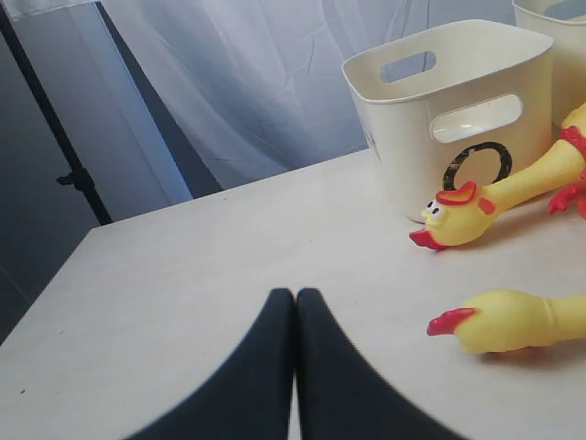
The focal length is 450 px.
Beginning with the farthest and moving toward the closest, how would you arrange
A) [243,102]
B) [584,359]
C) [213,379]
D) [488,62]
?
[243,102], [488,62], [584,359], [213,379]

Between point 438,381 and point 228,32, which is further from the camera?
point 228,32

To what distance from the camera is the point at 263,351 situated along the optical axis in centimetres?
8.4

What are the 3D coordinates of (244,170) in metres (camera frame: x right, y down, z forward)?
(-0.107, -0.063, 1.013)

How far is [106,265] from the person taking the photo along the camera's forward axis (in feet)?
2.05

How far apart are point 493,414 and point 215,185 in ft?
2.73

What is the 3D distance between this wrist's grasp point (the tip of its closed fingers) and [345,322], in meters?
0.28

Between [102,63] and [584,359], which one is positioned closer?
[584,359]

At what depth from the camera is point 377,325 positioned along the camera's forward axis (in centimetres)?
37.4

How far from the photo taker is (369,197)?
557mm

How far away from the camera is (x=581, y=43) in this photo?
431 millimetres

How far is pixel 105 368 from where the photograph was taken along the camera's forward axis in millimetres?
438

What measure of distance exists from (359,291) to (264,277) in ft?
0.37

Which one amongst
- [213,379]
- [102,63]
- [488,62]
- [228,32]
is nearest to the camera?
[213,379]

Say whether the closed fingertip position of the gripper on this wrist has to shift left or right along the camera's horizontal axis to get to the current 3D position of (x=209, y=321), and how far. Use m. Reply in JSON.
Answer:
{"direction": "left", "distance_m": 0.083}

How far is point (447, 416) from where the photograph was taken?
291 millimetres

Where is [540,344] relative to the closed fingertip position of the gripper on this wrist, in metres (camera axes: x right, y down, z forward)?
(0.154, 0.059, 0.166)

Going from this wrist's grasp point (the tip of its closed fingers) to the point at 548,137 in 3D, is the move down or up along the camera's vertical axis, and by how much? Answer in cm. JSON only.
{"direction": "up", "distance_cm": 8.9}

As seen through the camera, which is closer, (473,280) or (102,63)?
(473,280)

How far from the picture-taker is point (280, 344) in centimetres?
8.7

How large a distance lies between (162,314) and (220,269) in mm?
79

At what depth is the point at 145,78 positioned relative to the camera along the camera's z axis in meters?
0.94

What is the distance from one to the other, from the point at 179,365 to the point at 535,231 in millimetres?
344

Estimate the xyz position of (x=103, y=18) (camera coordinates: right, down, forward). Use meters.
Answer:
(-0.364, -0.350, 0.884)

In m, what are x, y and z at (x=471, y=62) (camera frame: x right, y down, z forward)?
(0.228, -0.173, 0.577)

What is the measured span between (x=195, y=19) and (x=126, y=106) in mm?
311

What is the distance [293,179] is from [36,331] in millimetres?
382
